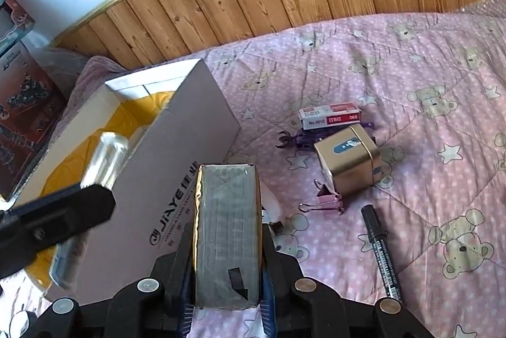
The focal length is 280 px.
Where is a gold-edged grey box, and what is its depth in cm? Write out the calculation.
Location: (228, 214)
Edges: (193, 237), (261, 237)
Apparent span = 261 - 193 = 68 px
True span ≈ 2.4 cm
Distance = focal length · true span / apparent span = 280 · 2.4 / 68 = 9.9 cm
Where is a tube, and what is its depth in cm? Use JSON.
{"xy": [106, 159], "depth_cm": 12.8}
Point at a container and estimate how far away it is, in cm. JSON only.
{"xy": [180, 141], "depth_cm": 30.0}
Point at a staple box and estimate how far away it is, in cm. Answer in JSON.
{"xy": [329, 116], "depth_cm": 30.0}
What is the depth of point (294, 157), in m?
0.322
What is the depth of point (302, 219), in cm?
26.8
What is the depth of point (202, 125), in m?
0.330
